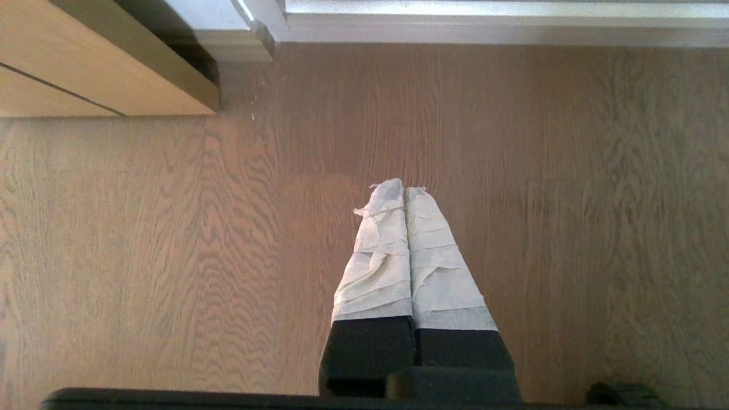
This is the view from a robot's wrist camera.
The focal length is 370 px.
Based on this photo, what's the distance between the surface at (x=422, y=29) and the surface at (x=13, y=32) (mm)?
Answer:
~476 millimetres
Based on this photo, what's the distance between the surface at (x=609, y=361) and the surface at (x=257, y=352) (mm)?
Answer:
~547 millimetres
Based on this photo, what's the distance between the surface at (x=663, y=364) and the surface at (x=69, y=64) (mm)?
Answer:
~880 millimetres
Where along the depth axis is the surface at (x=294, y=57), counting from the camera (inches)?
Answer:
~23.4 inches
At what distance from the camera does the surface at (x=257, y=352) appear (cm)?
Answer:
~58.0 centimetres
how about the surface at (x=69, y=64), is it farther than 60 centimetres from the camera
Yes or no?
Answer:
no
